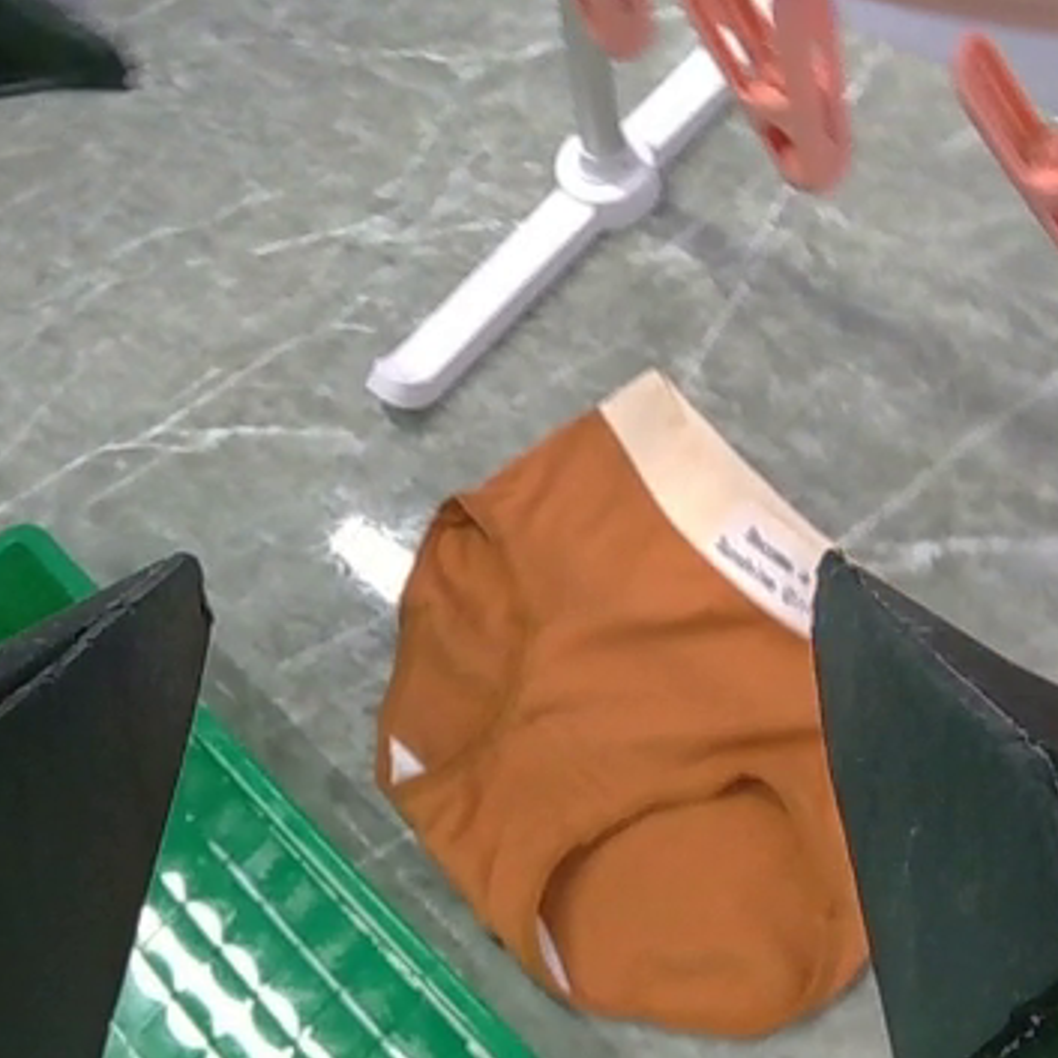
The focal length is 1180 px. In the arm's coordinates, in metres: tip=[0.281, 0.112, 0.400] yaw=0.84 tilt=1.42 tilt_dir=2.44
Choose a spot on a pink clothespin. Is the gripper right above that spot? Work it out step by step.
Pink clothespin: pixel (777, 55)
Spot straight below the gripper: (716, 975)
Error right in the picture ≈ 0.046 m
Error up in the picture ≈ 0.130 m
Picture right, in the arm's axes = (cos(yaw), sin(yaw)) = (cos(0.84), sin(0.84)) = (0.667, 0.745)
Picture up, in the arm's axes = (-sin(yaw), cos(yaw)) = (-0.745, 0.667)
Move = error right × picture right + error up × picture up = 0.046 × (0.667, 0.745) + 0.130 × (-0.745, 0.667) = (-0.066, 0.121) m
Goal = tip + move = (0.281, 0.112) + (-0.066, 0.121) = (0.215, 0.233) m
Length of the move = √((-0.066)² + 0.121²) = 0.138 m
Lined up (within 0.02 m)? 0.138 ≥ 0.02, so no
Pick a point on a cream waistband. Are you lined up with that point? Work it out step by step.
Cream waistband: pixel (696, 478)
Spot straight below the gripper: (716, 975)
Error right in the picture ≈ 0.005 m
Error up in the picture ≈ 0.226 m
Picture right, in the arm's axes = (cos(yaw), sin(yaw)) = (cos(0.84), sin(0.84)) = (0.667, 0.745)
Picture up, in the arm's axes = (-sin(yaw), cos(yaw)) = (-0.745, 0.667)
Move = error right × picture right + error up × picture up = 0.005 × (0.667, 0.745) + 0.226 × (-0.745, 0.667) = (-0.165, 0.154) m
Goal = tip + move = (0.281, 0.112) + (-0.165, 0.154) = (0.116, 0.266) m
Length of the move = √((-0.165)² + 0.154²) = 0.226 m
Lined up (within 0.02 m)? 0.226 ≥ 0.02, so no
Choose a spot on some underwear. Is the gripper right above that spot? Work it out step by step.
Underwear: pixel (603, 759)
Spot straight below the gripper: (716, 975)
Error right in the picture ≈ -0.044 m
Error up in the picture ≈ 0.090 m
Picture right, in the arm's axes = (cos(yaw), sin(yaw)) = (cos(0.84), sin(0.84)) = (0.667, 0.745)
Picture up, in the arm's axes = (-sin(yaw), cos(yaw)) = (-0.745, 0.667)
Move = error right × picture right + error up × picture up = -0.044 × (0.667, 0.745) + 0.090 × (-0.745, 0.667) = (-0.096, 0.027) m
Goal = tip + move = (0.281, 0.112) + (-0.096, 0.027) = (0.185, 0.139) m
Length of the move = √((-0.096)² + 0.027²) = 0.100 m
Lined up (within 0.02 m)? 0.100 ≥ 0.02, so no
